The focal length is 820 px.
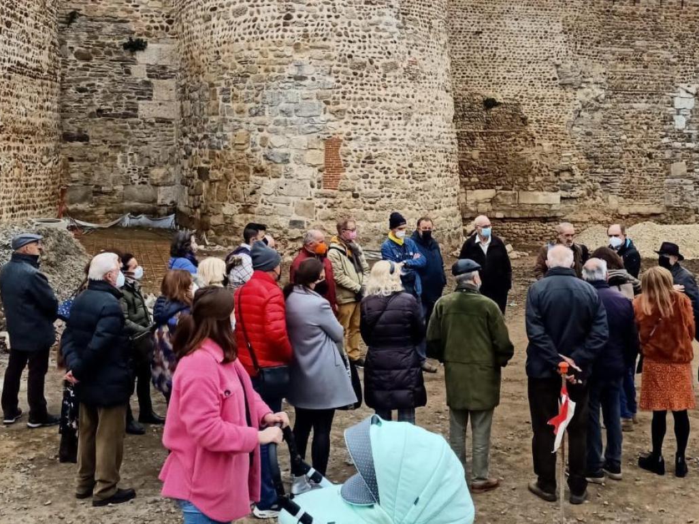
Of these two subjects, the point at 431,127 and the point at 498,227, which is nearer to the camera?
the point at 431,127

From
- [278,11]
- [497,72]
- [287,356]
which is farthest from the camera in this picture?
[497,72]

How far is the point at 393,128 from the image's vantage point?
1353 cm

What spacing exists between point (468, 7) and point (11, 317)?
1461 centimetres

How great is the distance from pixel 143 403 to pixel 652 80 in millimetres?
17038

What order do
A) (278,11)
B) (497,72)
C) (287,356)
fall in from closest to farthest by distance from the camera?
(287,356) → (278,11) → (497,72)

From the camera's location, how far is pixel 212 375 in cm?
371

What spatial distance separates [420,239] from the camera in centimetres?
868

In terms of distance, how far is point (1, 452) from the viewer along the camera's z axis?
6.24 m

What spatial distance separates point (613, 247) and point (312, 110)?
18.9 feet

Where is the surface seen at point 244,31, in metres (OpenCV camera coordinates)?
(-1.71, -3.73, 13.30)

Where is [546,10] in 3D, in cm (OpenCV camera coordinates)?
(457, -584, 1904)

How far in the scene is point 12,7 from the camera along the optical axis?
13.0 metres

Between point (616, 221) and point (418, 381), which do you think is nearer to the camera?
point (418, 381)

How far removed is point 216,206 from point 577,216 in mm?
10028

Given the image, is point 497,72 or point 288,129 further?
point 497,72

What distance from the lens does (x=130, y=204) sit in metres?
16.1

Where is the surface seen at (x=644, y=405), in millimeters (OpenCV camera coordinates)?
(2163, 1051, 6014)

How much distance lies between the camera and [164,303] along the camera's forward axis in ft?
18.1

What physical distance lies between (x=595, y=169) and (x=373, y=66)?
8.92 meters

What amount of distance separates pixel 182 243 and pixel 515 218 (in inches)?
556

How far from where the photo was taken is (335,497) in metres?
3.75

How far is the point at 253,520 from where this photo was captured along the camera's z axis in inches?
202
